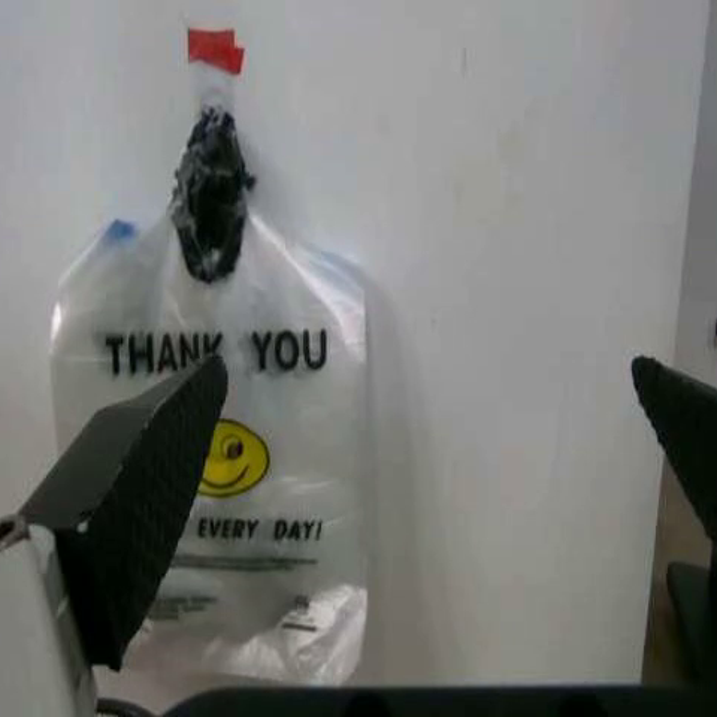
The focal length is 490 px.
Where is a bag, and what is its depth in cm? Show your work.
Position in the image: (263, 596)
Edges: (51, 363), (364, 354)
Size in the image = √((364 − 51)² + (363 − 354)²) = 313 px
Actual size ≈ 32.8 cm
Distance from the camera = focal length × actual size ÷ size in the image = 490 × 32.8 ÷ 313 = 51.3 cm
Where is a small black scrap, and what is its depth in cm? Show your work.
Position in the image: (212, 179)
Edges: (175, 188), (245, 202)
Size in the image = √((245 − 175)² + (202 − 188)²) = 71 px
Actual size ≈ 7.5 cm
Distance from the camera = focal length × actual size ÷ size in the image = 490 × 7.5 ÷ 71 = 51.8 cm
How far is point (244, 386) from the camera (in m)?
0.502
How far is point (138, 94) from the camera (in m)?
0.511
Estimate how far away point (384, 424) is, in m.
0.541
